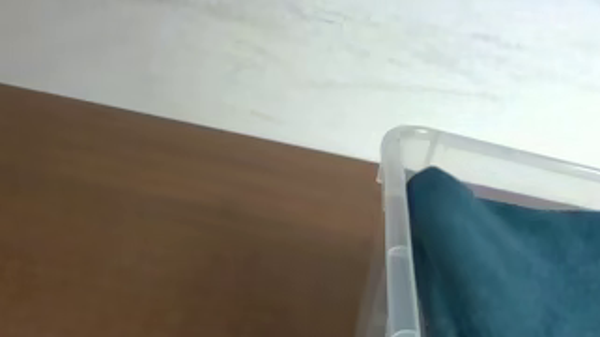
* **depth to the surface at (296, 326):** 39.1 cm
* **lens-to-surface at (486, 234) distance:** 27.7 cm
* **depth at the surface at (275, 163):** 59.2 cm
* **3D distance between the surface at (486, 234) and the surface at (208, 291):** 20.3 cm
